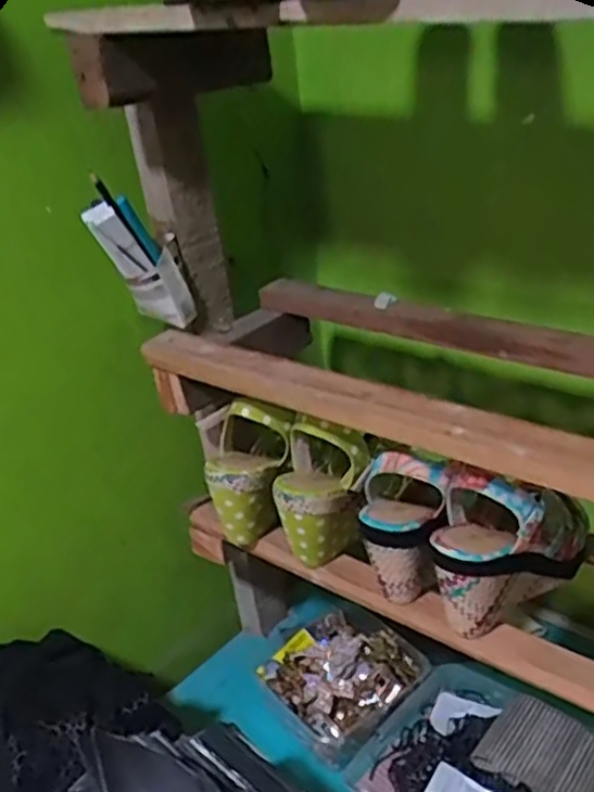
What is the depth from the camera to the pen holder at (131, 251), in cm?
68.0
